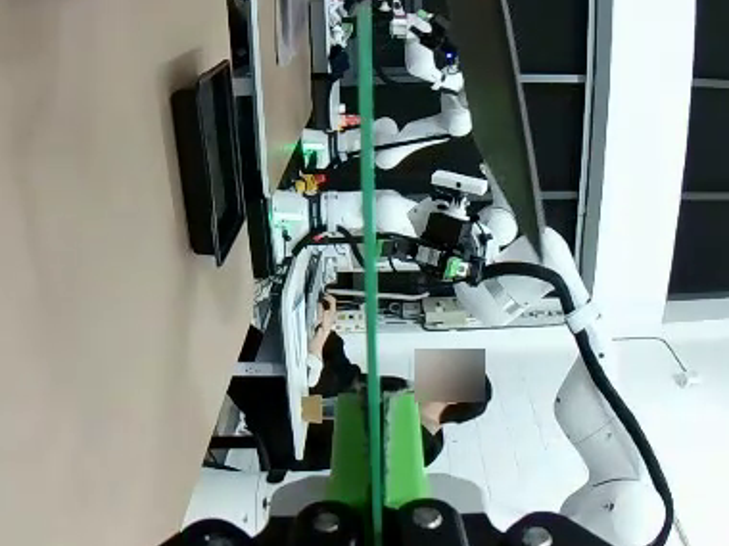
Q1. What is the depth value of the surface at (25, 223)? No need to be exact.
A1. 0.3 m

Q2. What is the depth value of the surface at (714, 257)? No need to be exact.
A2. 5.0 m

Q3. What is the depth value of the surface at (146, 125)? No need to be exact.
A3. 0.5 m

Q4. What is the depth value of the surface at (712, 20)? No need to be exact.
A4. 4.2 m

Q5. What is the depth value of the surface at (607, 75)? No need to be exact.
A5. 4.3 m

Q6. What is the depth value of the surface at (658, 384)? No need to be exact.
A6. 4.4 m

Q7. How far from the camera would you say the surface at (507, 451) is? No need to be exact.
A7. 4.1 m

